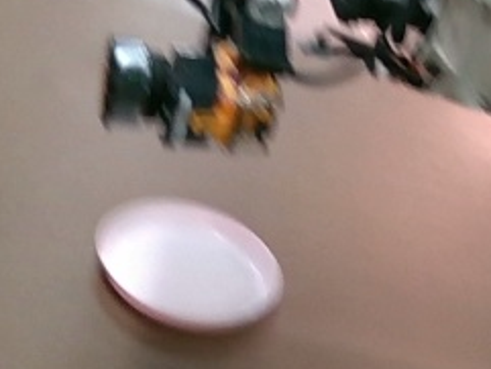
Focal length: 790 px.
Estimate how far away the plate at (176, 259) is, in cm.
83.5
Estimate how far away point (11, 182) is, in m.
0.852
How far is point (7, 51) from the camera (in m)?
1.108
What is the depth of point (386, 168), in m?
1.217
